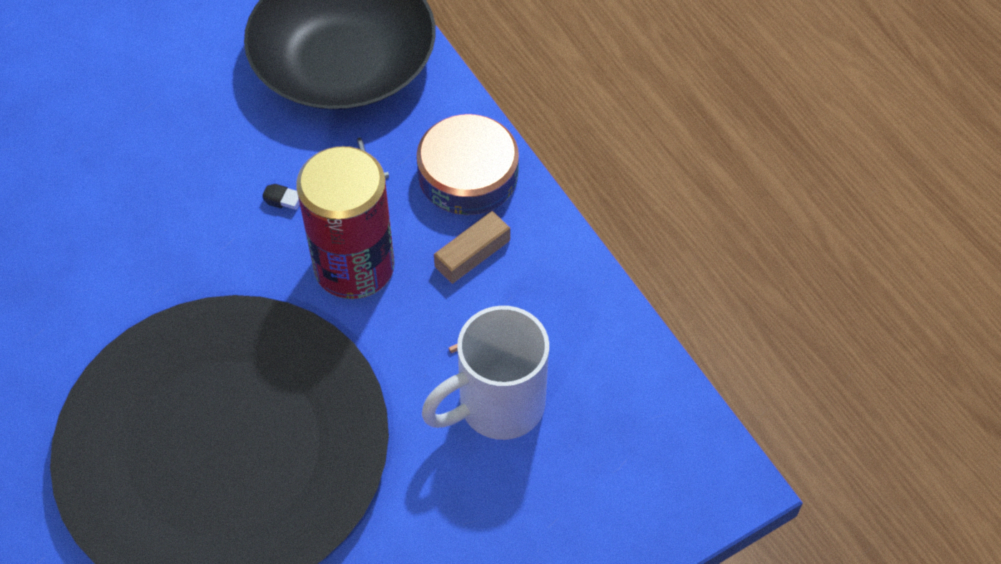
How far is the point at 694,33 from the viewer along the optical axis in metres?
2.184

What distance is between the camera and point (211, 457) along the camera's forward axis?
1.049m

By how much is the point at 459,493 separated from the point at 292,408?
0.146 meters

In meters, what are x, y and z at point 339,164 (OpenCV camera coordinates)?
(-0.120, -0.087, 1.046)

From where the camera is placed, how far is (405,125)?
1220 mm

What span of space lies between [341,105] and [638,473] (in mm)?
401

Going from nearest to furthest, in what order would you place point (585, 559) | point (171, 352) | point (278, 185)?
1. point (585, 559)
2. point (171, 352)
3. point (278, 185)

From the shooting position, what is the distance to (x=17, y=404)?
1077mm

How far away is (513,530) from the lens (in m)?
1.024

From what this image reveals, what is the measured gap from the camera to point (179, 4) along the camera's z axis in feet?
4.244

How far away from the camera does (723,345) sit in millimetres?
1892

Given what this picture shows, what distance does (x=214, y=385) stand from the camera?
1081 mm

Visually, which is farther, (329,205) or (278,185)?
(278,185)

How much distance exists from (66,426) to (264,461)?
0.150 m

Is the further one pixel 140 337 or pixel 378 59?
pixel 378 59

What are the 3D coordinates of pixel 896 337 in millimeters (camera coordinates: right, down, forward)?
(536, 75, 1899)

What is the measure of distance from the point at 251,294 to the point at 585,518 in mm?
326

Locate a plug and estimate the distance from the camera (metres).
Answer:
[280, 196], 1.164 metres

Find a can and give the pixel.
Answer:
(467, 164)
